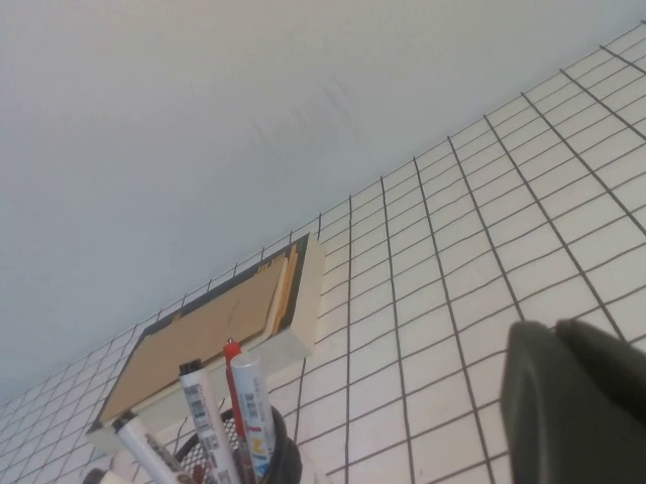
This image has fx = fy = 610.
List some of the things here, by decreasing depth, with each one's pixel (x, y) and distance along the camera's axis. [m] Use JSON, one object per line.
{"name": "brown notebook", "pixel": [243, 313], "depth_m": 0.606}
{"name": "white marker", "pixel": [203, 407], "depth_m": 0.339}
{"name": "white marker", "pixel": [159, 464], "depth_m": 0.329}
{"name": "red pen", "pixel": [232, 348], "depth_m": 0.317}
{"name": "white marker", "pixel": [255, 407], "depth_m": 0.299}

